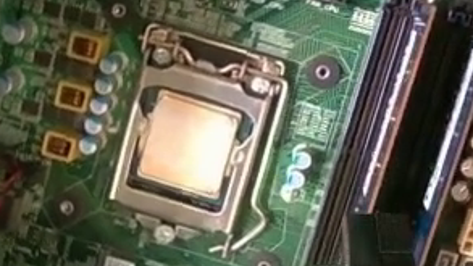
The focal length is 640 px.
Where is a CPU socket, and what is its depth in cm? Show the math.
Location: (207, 105)
Edge pixels: (176, 223), (221, 44)
Span in pixels = √((221 − 176)² + (223 − 44)²) = 185 px
Actual span ≈ 6.6 cm
Depth = focal length × actual span ÷ span in pixels = 640 × 6.6 ÷ 185 = 22.8 cm
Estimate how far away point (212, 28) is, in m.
0.23
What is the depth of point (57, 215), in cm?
23.3
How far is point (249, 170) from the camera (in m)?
0.23
